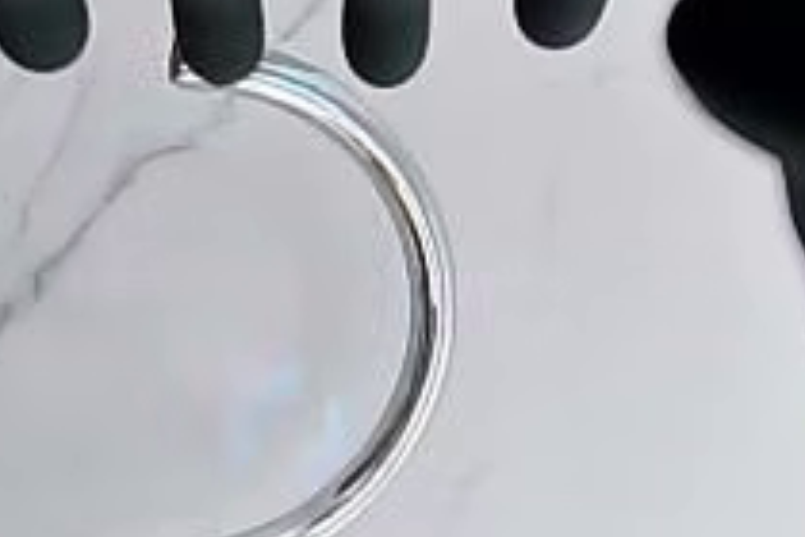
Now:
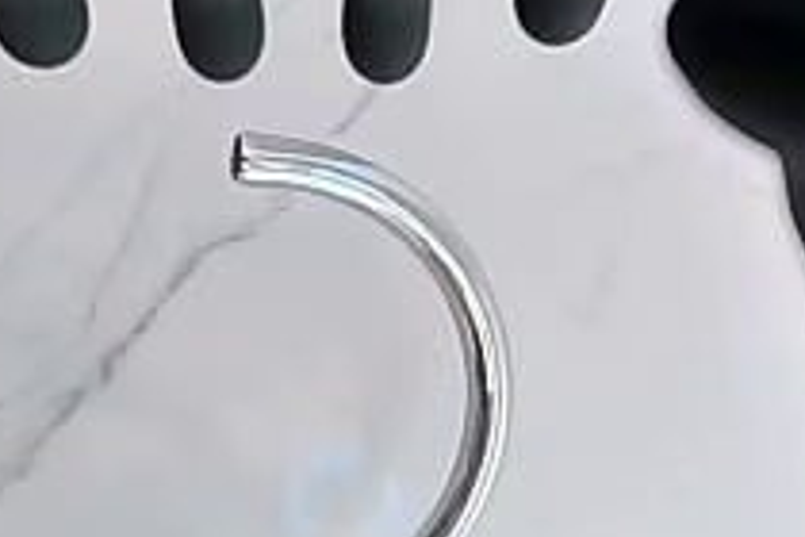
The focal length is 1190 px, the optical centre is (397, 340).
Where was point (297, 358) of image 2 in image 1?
[237, 276]
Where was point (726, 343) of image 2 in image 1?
[673, 269]
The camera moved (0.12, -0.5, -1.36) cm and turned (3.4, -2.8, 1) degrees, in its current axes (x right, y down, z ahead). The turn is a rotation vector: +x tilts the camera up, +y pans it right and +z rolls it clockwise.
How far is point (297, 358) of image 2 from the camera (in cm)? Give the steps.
In image 1: (237, 276)
Lens distortion: small
Without the rotation = (237, 276) rotated by (-3.4, 2.8, -1) degrees = (296, 349)
Parallax in y = 349 - 358 = -9 px, too small to triangulate
Estimated depth ≈ 60.7 cm
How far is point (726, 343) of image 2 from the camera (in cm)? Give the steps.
In image 1: (673, 269)
Lens distortion: small
Without the rotation = (673, 269) rotated by (-3.4, 2.8, -1) degrees = (734, 334)
Parallax in y = 334 - 343 = -9 px, too small to triangulate
Estimated depth ≈ 66.7 cm
